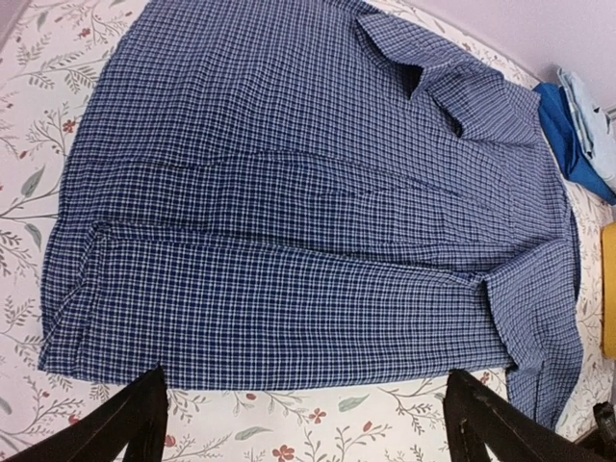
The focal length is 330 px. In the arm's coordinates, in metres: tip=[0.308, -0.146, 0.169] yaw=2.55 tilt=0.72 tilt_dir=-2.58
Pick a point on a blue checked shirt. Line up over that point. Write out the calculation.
Blue checked shirt: at (311, 197)
Spot straight below the gripper: (237, 333)
Offset right in the picture ≈ 0.061 m
Offset up in the picture ≈ 0.114 m
Picture right, in the arm's axes = (cos(yaw), sin(yaw)) = (cos(2.55), sin(2.55)) = (-0.830, 0.558)
Picture up, in the arm's axes = (-sin(yaw), cos(yaw)) = (-0.558, -0.830)
Move = offset right × picture right + offset up × picture up = 0.061 × (-0.830, 0.558) + 0.114 × (-0.558, -0.830) = (-0.114, -0.061) m
Target = tip + move = (0.308, -0.146) + (-0.114, -0.061) = (0.194, -0.207) m
Length of the move = √((-0.114)² + (-0.061)²) = 0.129 m
Lined up before moving (within 0.02 m)? 0.129 ≥ 0.02, so no
